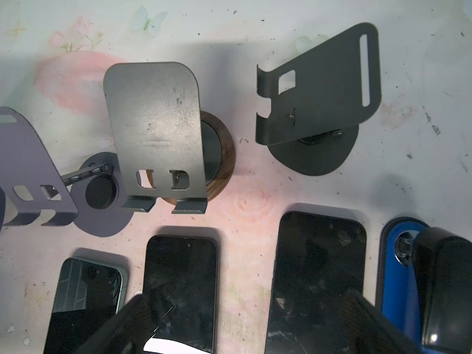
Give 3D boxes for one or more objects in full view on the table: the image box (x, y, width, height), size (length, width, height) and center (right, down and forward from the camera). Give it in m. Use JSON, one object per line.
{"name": "gray metal phone stand", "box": [256, 23, 125, 153], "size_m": [0.086, 0.068, 0.088], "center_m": [0.059, -0.045, 0.175]}
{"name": "gray metal phone stand", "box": [103, 62, 121, 152], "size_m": [0.090, 0.068, 0.092], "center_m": [-0.053, -0.019, 0.190]}

